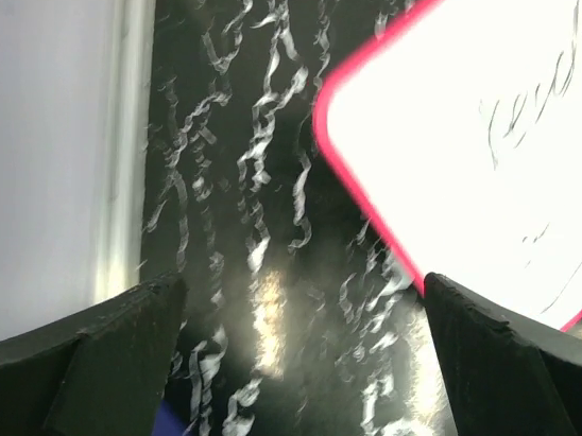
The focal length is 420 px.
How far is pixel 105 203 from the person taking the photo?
413 millimetres

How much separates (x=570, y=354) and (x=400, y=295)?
0.971ft

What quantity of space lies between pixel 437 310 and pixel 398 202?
10.0 cm

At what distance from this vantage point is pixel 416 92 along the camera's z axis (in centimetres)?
20.4

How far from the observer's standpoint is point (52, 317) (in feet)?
1.218

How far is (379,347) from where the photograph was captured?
1.179 feet

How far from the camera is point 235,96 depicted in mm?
384

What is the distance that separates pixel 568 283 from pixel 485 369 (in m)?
0.257

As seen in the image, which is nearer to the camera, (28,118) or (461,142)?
(461,142)

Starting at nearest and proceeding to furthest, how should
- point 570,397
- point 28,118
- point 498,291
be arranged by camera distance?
1. point 570,397
2. point 498,291
3. point 28,118

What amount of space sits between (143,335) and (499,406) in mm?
91

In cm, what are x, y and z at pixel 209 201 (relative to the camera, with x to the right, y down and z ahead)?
(-7.3, -1.5, 38.1)

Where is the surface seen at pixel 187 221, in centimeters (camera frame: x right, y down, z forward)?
(-9.4, 0.3, 38.2)

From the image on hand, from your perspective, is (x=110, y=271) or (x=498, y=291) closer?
(x=498, y=291)

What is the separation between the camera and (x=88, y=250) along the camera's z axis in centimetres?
40.5

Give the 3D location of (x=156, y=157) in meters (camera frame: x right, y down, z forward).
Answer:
(-0.123, -0.056, 0.387)

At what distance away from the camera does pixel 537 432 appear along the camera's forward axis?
74 mm

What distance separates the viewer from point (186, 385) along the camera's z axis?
37.4 cm

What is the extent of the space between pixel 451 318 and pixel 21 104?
34.6cm

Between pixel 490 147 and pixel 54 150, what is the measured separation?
342 millimetres

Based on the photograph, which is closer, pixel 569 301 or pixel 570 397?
pixel 570 397

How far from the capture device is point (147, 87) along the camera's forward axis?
0.394 metres

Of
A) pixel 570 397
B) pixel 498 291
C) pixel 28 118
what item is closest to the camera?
pixel 570 397
